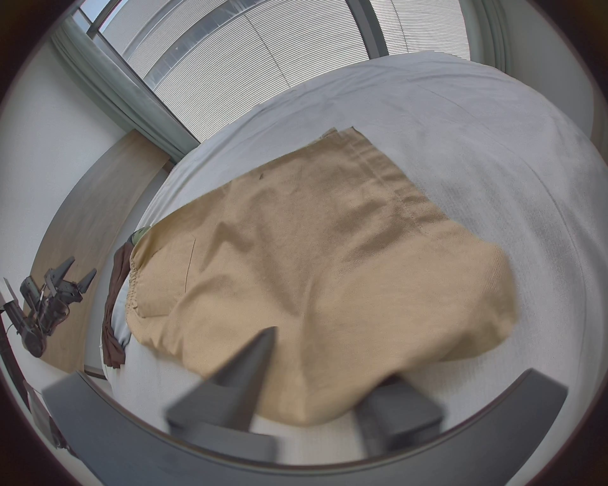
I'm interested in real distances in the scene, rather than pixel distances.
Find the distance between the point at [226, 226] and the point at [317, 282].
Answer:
12.2cm
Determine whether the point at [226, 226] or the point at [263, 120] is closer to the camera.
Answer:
the point at [226, 226]
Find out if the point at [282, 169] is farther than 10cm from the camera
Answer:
yes
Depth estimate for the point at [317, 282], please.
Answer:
12.1cm
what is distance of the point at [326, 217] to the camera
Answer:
13.4cm
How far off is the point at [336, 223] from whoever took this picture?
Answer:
12.7cm
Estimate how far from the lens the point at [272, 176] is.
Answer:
19.3cm
